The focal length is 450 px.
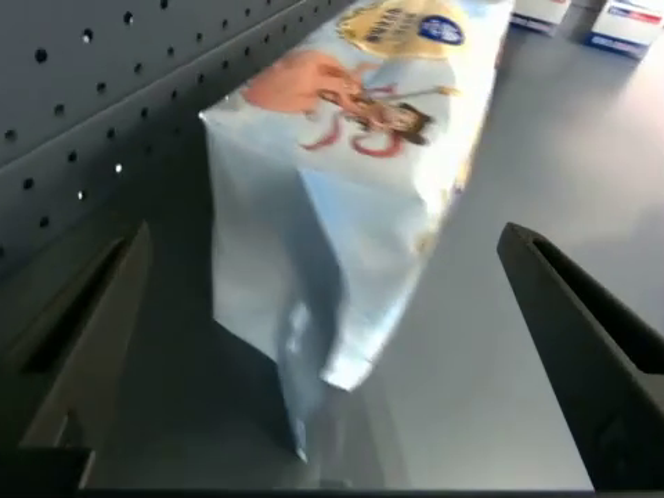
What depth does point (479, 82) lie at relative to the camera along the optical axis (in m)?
0.179

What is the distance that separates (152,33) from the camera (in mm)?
231

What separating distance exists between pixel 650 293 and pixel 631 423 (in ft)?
0.672

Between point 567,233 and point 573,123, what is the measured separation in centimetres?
13.9

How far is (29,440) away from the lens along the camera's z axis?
62 millimetres

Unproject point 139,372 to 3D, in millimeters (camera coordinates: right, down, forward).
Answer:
(-83, 53, 186)

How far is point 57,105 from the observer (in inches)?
7.84

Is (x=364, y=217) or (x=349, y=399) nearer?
(x=364, y=217)

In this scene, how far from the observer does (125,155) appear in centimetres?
24.4

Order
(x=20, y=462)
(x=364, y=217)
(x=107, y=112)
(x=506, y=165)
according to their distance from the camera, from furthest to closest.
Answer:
(x=506, y=165)
(x=107, y=112)
(x=364, y=217)
(x=20, y=462)

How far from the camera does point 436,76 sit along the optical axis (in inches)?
6.60

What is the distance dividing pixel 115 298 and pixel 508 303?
0.641ft

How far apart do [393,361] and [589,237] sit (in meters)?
0.153

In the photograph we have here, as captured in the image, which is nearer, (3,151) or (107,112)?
(3,151)

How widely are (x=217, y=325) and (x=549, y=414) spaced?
0.485 feet

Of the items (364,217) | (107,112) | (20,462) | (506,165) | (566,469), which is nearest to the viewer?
(20,462)

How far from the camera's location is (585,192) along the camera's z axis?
1.005ft

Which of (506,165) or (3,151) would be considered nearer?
(3,151)

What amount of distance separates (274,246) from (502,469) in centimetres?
12.3

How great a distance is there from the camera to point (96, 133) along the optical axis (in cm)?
22.1

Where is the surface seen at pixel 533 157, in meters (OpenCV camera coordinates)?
(0.142, -0.065, 0.332)

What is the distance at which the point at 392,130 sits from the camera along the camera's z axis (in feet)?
0.464

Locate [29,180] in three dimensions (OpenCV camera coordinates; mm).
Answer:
(-142, -32, 201)
